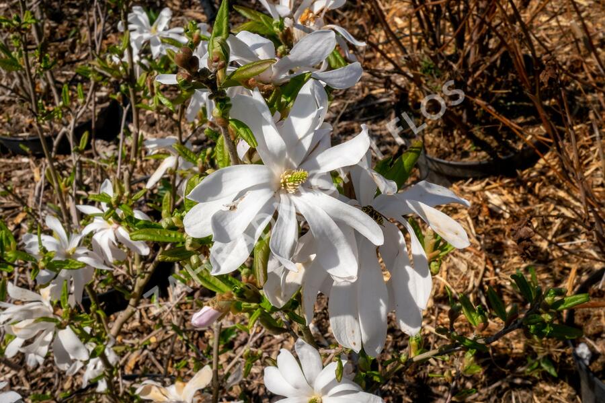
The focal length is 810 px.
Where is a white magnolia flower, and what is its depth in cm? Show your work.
Location: (370, 282)
Endpoints: (310, 321), (443, 188)
Size in pixels = sqrt((443 - 310)^2 + (321 - 188)^2) = 188 px
True size: about 10.2 cm
Depth = focal length * true size / size in pixels = 810 * 10.2 / 188 = 43.9 cm
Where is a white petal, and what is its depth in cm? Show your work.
Location: (371, 300)
Endpoints: (364, 239), (375, 355)
Size in pixels = sqrt((375 - 364)^2 + (355 - 239)^2) = 117 px
True size: about 6.3 cm
Depth = focal length * true size / size in pixels = 810 * 6.3 / 117 = 43.6 cm
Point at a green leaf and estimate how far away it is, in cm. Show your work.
Location: (157, 235)
Endpoints: (130, 234), (184, 236)
Size in pixels = sqrt((184 - 130)^2 + (236 - 234)^2) = 54 px
True size: about 3.1 cm
Depth = focal length * true size / size in pixels = 810 * 3.1 / 54 = 46.5 cm
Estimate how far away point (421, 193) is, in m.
0.44
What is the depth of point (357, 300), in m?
0.44
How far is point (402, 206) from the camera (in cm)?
43.1
